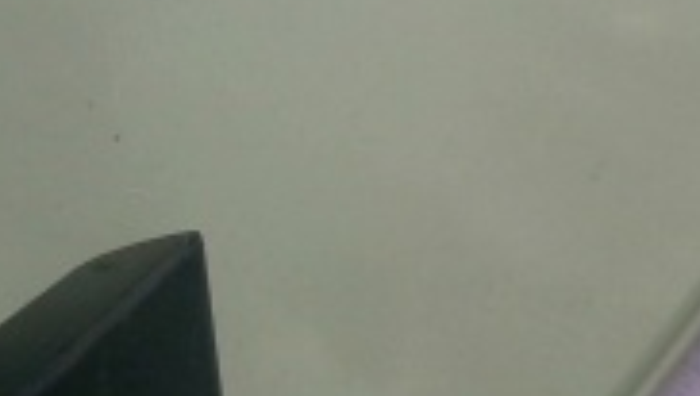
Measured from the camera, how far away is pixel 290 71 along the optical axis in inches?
9.77

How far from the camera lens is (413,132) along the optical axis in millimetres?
225

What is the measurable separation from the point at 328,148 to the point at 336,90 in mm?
20

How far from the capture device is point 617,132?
206 millimetres

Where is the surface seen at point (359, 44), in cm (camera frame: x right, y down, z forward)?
(0.4, -4.4, 24.7)

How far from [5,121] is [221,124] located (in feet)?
0.219

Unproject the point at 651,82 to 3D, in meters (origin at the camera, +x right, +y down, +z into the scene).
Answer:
(0.080, -0.031, 0.211)

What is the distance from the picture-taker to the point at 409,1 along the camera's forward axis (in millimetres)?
250

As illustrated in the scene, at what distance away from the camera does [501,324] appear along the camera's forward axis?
189 mm

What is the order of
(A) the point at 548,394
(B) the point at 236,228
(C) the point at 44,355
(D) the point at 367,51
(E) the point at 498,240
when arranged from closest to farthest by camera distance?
(C) the point at 44,355 → (A) the point at 548,394 → (E) the point at 498,240 → (B) the point at 236,228 → (D) the point at 367,51

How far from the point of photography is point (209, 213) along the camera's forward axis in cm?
22.9

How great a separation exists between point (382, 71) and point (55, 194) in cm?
9.4

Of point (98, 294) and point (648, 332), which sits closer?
point (98, 294)

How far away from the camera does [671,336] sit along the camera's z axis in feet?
0.574

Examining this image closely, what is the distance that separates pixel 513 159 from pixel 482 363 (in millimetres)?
55

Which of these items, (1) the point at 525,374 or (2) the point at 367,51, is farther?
(2) the point at 367,51

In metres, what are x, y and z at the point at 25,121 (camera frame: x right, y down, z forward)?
(-0.090, -0.022, 0.266)

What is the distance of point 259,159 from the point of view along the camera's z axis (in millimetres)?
234

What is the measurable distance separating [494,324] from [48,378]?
0.437ft

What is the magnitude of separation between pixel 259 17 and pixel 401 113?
6.1 centimetres

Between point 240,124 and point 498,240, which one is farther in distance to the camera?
point 240,124

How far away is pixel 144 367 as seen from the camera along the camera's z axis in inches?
3.19

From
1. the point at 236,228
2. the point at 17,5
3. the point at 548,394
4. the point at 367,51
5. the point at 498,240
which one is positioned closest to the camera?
the point at 548,394
